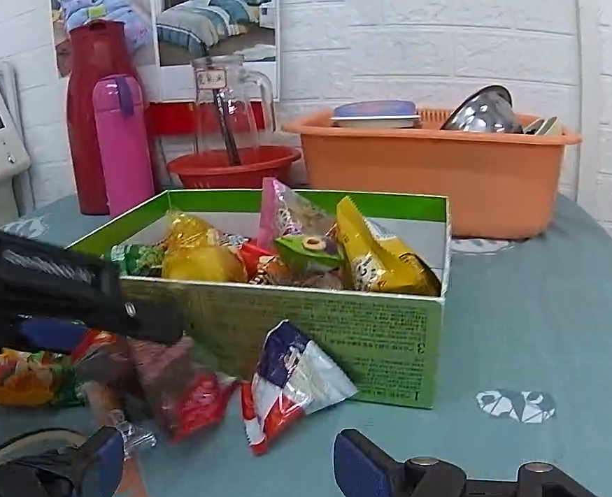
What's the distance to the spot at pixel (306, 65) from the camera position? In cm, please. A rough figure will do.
The camera is 71 centimetres from the spot at pixel (306, 65).

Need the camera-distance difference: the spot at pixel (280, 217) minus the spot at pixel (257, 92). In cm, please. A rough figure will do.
Something like -31 centimetres.

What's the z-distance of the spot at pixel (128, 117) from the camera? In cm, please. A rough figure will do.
It's about 58 centimetres away.

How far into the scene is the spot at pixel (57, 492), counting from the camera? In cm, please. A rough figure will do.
It's roughly 8 centimetres from the lens.

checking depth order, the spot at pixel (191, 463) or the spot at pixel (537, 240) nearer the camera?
Looks like the spot at pixel (191, 463).

